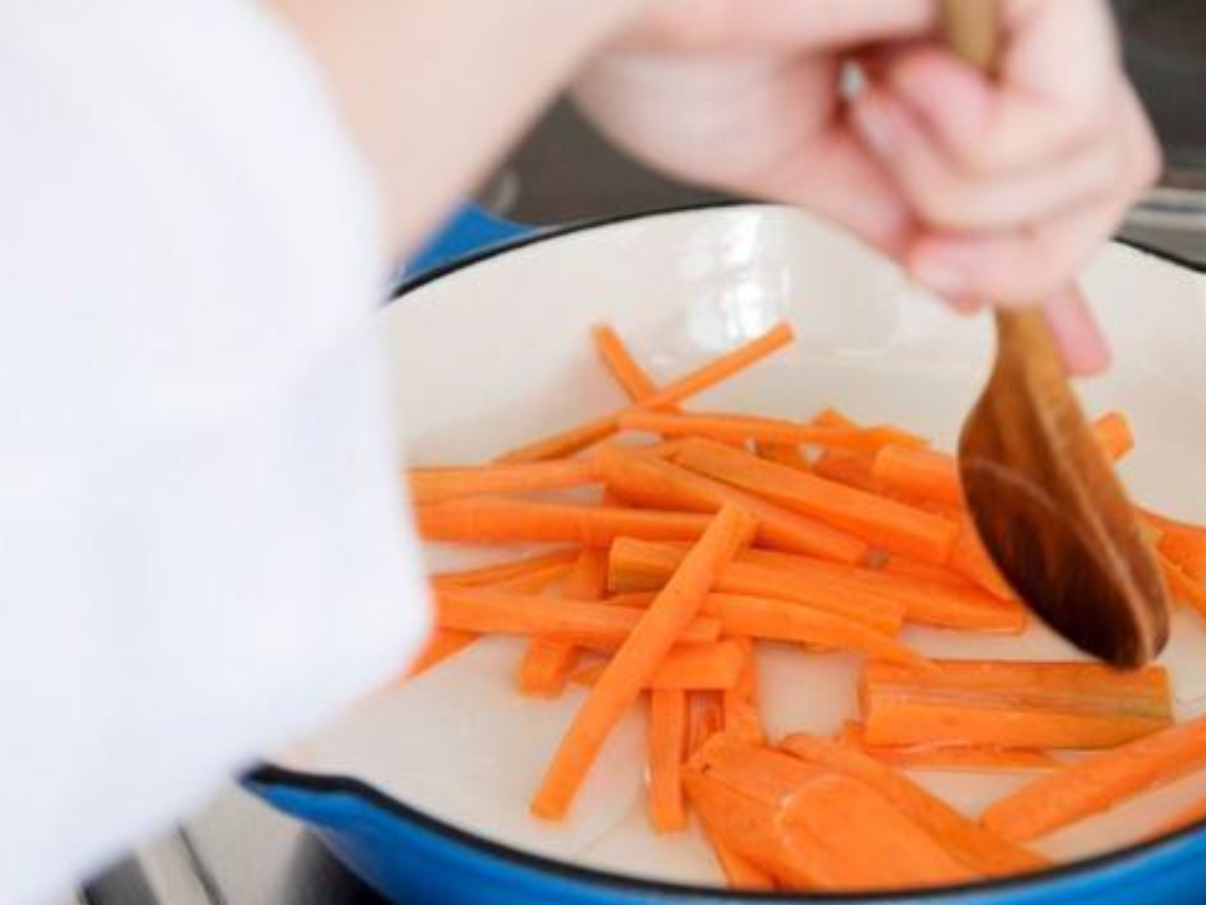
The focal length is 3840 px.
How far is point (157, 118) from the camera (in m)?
0.606
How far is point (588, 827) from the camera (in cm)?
81.1
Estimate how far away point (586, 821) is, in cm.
81.3
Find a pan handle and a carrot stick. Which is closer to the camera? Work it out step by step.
Pan handle: pixel (461, 241), depth ≈ 101.0 cm
Carrot stick: pixel (1156, 758), depth ≈ 80.9 cm
Compare the depths: 80.9 < 101.0
Closer: carrot stick
